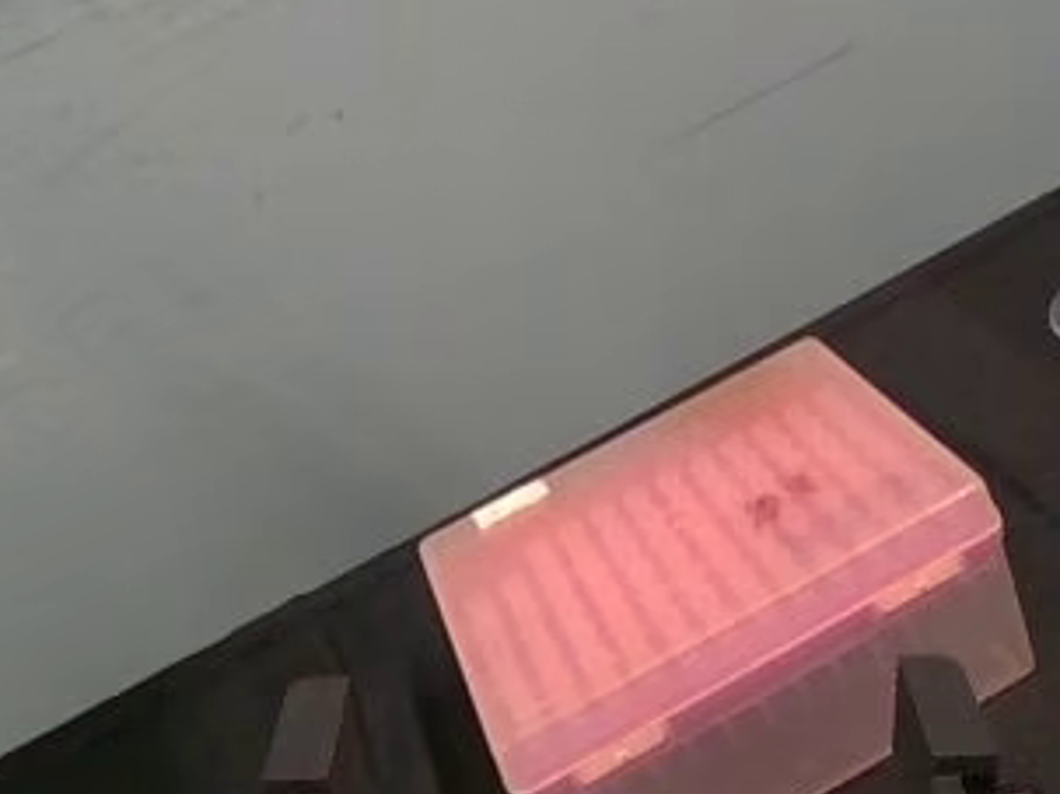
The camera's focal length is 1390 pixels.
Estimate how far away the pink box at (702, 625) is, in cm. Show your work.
True span ≈ 11.5 cm
Opposite edges: (489, 744), (978, 473)
Apparent span = √((978 − 489)² + (744 − 473)²) = 559 px
Depth = focal length × true span / apparent span = 1390 × 11.5 / 559 = 28.6 cm
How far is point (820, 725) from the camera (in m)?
0.289
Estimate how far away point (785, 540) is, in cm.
29.8
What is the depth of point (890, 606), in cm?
28.1
